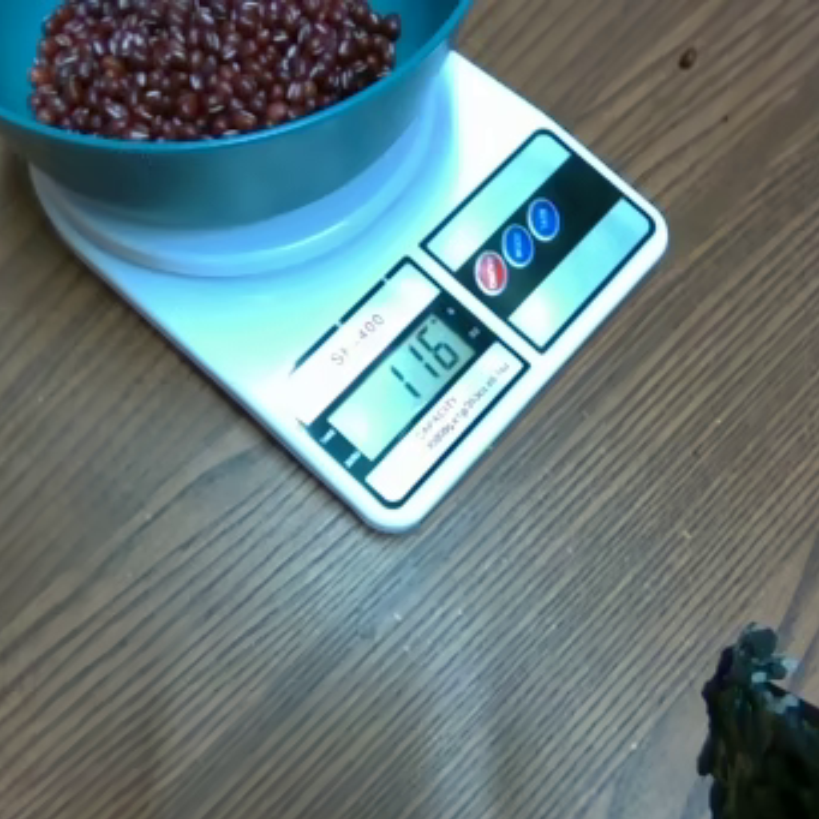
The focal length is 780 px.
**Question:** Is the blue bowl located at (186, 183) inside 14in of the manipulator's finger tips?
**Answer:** yes

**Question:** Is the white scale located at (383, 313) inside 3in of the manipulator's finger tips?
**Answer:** no

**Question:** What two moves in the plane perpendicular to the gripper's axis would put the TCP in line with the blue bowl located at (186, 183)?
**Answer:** 1.6in to the left; 1.7in up

